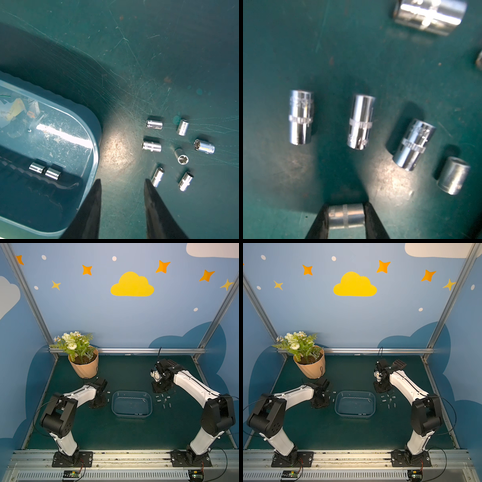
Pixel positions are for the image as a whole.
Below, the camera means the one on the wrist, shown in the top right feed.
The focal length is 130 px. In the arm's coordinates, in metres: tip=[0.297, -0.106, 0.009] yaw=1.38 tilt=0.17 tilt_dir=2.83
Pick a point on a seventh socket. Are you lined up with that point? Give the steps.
Seventh socket: pixel (345, 217)
Where the gripper would land: (347, 200)
Offset right in the picture ~ -0.001 m
Offset up in the picture ~ -0.004 m
Picture right, in the arm's axes = (cos(yaw), sin(yaw)) = (cos(1.38), sin(1.38)) = (0.190, 0.982)
Picture up, in the arm's axes = (-sin(yaw), cos(yaw)) = (-0.982, 0.190)
Move = offset right * picture right + offset up * picture up = -0.001 * (0.190, 0.982) + (-0.004) * (-0.982, 0.190) = (0.004, -0.002) m
Target = tip + move = (0.297, -0.106) + (0.004, -0.002) = (0.301, -0.108) m
Distance to move = sqrt(0.004**2 + (-0.002)**2) = 0.004 m
Lined up (within 0.02 m)? 0.004 < 0.02, so yes
